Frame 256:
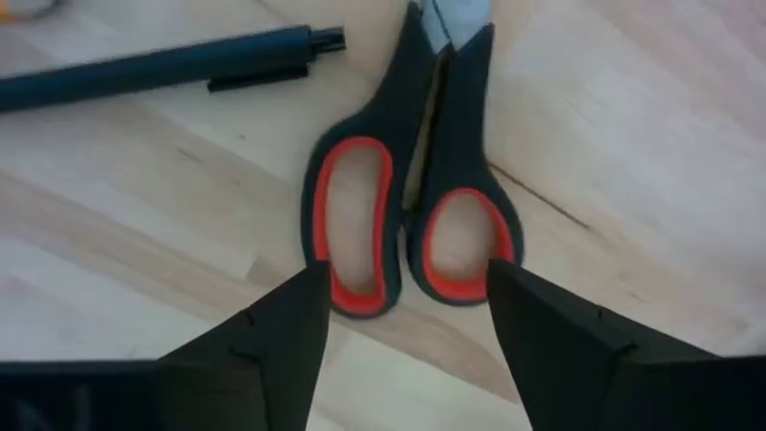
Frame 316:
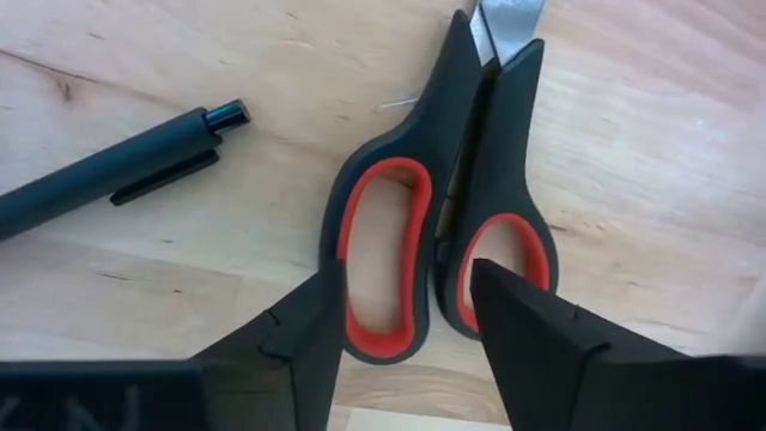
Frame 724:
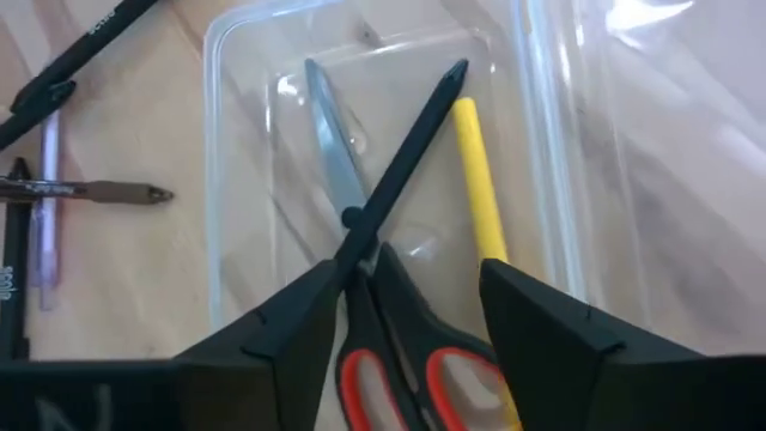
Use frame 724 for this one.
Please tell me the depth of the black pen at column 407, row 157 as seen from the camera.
0.161 meters

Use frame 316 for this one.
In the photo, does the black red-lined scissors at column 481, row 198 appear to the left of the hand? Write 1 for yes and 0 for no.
0

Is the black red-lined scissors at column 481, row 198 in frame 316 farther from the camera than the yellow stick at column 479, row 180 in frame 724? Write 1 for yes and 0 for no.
0

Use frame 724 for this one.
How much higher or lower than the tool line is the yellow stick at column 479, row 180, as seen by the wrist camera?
up: 0.015 meters

